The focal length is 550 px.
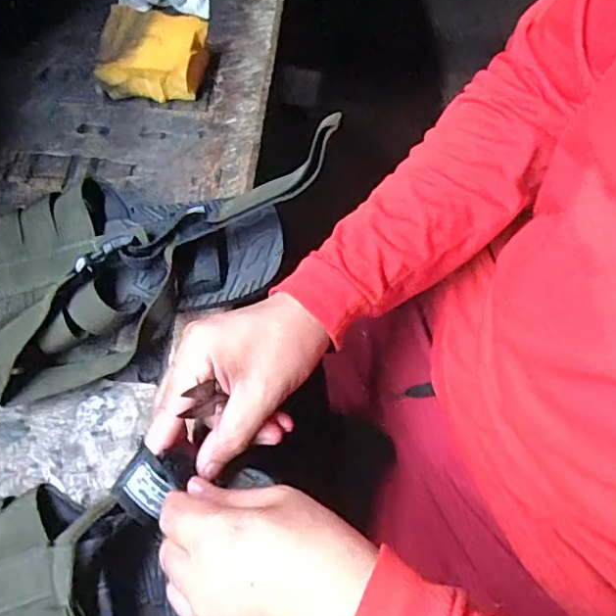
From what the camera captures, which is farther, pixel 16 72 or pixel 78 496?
pixel 16 72

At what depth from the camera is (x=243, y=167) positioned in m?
0.472

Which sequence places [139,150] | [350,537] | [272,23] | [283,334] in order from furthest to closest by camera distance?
[272,23], [139,150], [283,334], [350,537]

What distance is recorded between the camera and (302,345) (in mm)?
341

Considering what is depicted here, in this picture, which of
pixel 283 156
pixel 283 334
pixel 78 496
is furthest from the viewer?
pixel 283 156

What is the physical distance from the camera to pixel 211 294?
1.339 feet

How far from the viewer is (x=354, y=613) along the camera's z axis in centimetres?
24.4

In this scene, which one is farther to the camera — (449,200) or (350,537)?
(449,200)

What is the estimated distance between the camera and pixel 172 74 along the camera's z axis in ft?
1.524

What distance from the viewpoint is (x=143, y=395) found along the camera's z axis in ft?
1.299

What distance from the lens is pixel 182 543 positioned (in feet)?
0.898

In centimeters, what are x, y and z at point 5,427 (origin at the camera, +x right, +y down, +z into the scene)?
(-21.5, 8.4, 38.2)

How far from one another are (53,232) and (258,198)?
0.508ft

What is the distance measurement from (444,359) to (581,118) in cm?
19.0

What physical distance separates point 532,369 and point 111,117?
40.1 centimetres

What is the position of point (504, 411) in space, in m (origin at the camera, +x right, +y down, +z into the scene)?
(0.120, 0.062, 0.361)

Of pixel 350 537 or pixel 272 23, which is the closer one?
pixel 350 537

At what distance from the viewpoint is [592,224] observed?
12.36 inches

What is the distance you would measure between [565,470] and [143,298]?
0.287 meters

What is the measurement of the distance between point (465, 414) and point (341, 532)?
0.561ft

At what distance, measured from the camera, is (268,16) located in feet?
1.759

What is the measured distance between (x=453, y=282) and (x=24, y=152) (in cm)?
37.8

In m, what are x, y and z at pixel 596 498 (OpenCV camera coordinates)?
(0.154, 0.101, 0.323)
